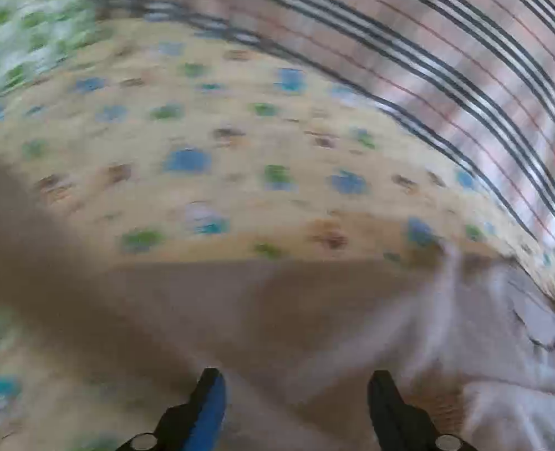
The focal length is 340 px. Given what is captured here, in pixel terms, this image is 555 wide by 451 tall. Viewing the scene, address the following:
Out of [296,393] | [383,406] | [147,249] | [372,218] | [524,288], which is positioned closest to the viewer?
[383,406]

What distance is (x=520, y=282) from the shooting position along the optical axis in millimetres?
330

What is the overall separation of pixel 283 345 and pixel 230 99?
0.247 metres

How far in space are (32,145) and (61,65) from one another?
0.475ft

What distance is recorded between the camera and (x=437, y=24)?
0.292 metres

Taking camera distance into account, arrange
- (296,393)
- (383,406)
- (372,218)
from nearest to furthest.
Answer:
1. (383,406)
2. (296,393)
3. (372,218)

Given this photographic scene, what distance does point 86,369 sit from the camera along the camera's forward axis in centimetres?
14.6

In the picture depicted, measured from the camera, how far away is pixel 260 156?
297 mm

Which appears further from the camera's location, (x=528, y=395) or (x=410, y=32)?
(x=410, y=32)

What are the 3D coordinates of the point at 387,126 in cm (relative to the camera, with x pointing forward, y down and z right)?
(37.3, -11.9, 12.4)

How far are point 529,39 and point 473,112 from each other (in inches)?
4.84

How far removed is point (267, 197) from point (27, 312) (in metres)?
0.193

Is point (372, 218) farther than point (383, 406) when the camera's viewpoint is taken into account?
Yes

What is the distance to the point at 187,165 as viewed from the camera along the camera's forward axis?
272mm

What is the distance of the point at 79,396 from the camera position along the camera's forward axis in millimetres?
134

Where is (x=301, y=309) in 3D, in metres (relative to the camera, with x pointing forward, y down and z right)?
(0.219, 0.055, 0.016)

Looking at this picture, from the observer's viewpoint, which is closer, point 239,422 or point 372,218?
point 239,422

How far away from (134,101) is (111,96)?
0.093ft

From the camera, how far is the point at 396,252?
27.9 cm

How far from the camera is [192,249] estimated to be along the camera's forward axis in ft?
0.744

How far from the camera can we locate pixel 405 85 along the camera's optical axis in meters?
0.346

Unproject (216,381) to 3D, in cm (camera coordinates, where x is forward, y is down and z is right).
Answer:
(9.9, 4.9, -2.0)

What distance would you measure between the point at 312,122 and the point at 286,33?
0.378 feet
